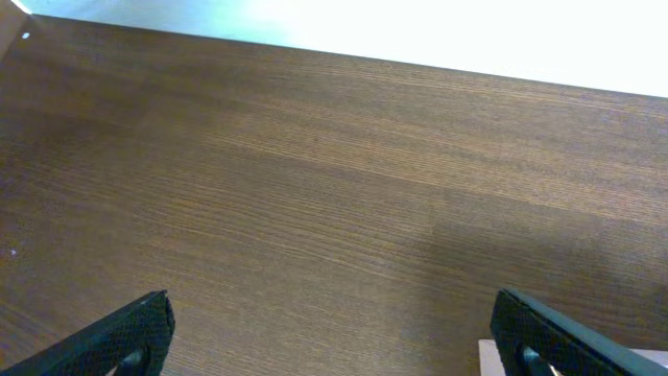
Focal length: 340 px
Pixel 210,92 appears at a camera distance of 42.9 centimeters.
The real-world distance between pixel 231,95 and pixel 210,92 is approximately 2.9 centimeters.
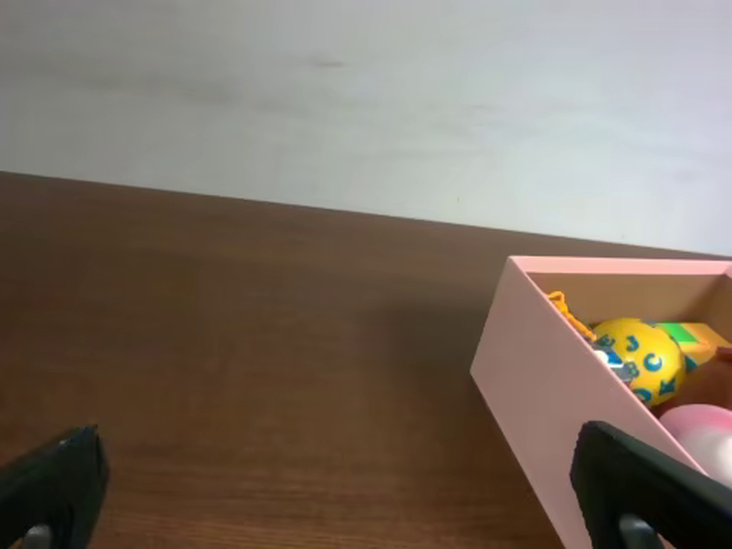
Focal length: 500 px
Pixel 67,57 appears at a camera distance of 53.8 centimeters.
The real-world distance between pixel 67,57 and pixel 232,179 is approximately 22.3 centimeters.
